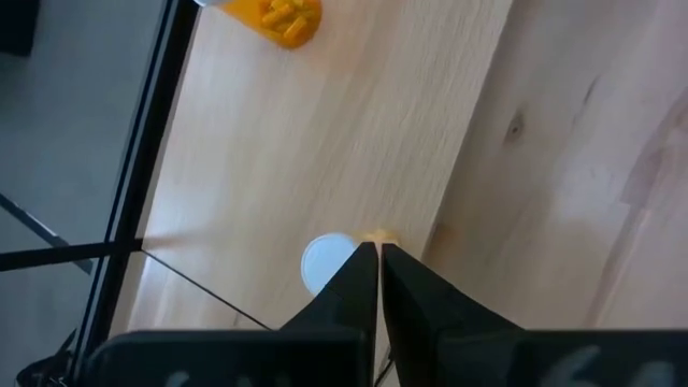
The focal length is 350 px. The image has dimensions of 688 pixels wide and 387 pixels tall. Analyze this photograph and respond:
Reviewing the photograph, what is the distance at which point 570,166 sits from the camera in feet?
0.623

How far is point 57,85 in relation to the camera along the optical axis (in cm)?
189.4

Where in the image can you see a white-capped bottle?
(326, 261)

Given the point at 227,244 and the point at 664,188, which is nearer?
the point at 664,188

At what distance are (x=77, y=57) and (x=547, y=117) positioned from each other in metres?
2.336

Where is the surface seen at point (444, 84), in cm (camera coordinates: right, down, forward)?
(4.9, -5.6, 17.3)

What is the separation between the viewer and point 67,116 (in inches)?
73.20

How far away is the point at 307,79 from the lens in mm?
204

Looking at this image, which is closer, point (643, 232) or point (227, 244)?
point (643, 232)

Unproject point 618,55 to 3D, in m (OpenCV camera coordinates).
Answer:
(0.143, -0.075, 0.181)

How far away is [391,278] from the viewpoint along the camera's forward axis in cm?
8.5

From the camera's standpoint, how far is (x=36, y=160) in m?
1.979

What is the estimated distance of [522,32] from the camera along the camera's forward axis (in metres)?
0.199

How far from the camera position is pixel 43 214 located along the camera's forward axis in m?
1.947

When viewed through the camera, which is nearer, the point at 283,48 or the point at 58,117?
the point at 283,48

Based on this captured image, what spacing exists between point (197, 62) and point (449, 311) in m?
0.242

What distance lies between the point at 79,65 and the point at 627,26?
2341 mm

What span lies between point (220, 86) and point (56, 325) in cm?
233.4
